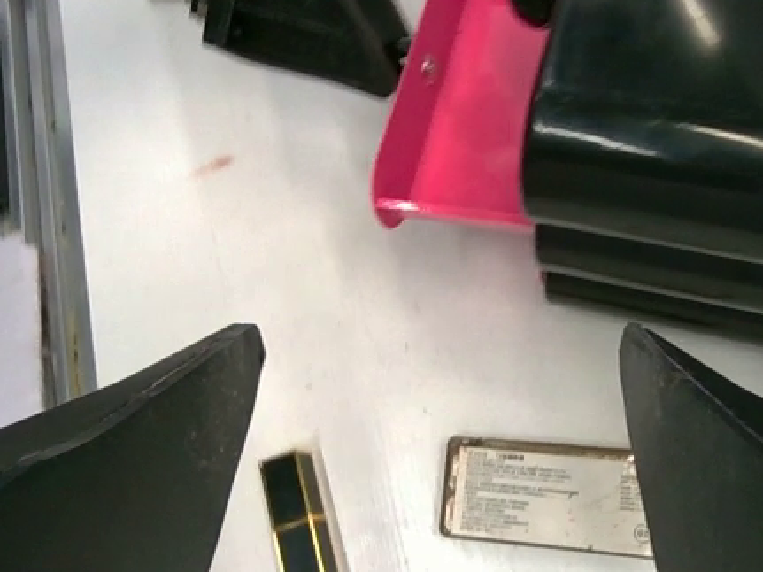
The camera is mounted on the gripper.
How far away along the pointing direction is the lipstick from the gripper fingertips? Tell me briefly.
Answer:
0.042 meters forward.
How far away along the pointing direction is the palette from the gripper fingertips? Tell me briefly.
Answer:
0.052 meters forward.
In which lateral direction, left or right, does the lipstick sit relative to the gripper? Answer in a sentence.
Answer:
That's left.
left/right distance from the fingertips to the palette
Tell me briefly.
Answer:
Looks like 0.047 meters right.
